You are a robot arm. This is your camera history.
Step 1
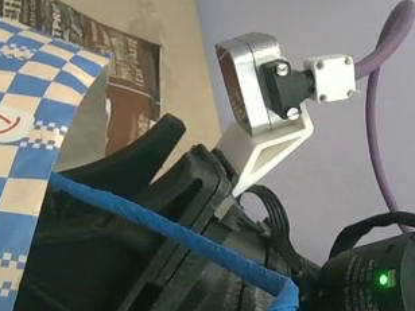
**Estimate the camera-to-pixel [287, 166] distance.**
Approx. 896 millimeters

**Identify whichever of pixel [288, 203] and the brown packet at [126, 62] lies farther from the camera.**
Pixel [288, 203]

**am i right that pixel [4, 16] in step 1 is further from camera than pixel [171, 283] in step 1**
Yes

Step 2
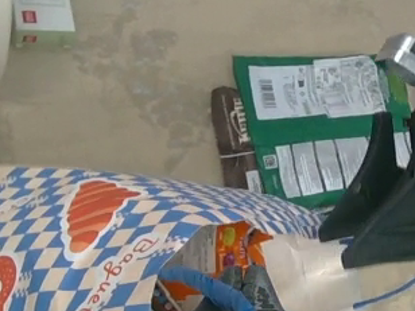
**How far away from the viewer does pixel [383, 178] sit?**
Approx. 427 millimeters

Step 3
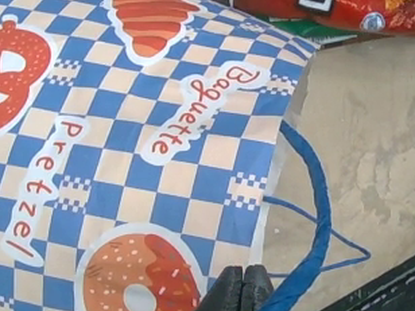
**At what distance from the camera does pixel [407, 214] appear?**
Approx. 583 millimeters

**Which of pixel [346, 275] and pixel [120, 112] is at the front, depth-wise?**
Pixel [120, 112]

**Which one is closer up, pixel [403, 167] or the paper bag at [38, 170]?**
The paper bag at [38, 170]

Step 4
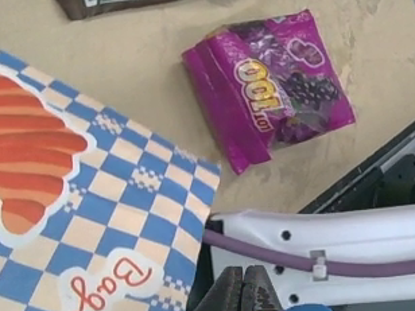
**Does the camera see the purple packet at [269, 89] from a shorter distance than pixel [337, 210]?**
Yes

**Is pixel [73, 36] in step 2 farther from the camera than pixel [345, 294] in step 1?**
Yes

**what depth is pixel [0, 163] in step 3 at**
Approx. 191 millimeters

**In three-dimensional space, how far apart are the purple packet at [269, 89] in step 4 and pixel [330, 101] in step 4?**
Approx. 71 millimeters

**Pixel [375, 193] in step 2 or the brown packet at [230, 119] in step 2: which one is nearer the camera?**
Pixel [375, 193] in step 2

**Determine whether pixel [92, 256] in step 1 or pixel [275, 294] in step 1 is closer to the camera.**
Pixel [275, 294] in step 1

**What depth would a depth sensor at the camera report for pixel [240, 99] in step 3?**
Approx. 190 millimeters

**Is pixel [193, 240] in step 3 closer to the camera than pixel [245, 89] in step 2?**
Yes

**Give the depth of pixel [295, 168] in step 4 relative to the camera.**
Approx. 592 millimeters

